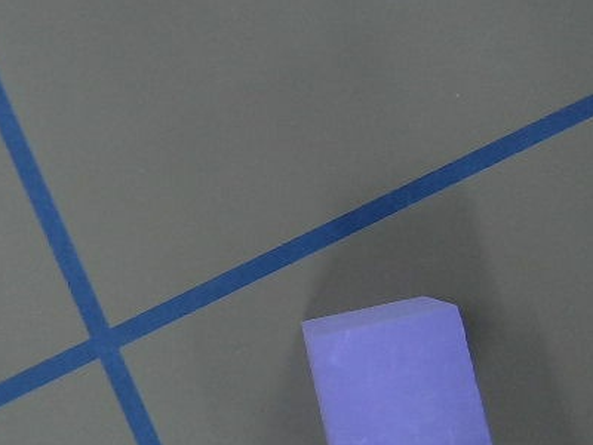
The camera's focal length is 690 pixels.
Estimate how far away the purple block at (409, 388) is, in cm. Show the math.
Physical span ≈ 5.2 cm
Endpoints: (320, 410), (473, 374)
Apparent span = √((473 - 320)² + (410 - 374)²) = 157 px
Distance from the camera = focal length · physical span / apparent span = 690 · 5.2 / 157 = 22.9 cm
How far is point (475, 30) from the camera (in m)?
0.310
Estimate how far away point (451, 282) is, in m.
0.300
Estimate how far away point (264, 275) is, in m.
0.298
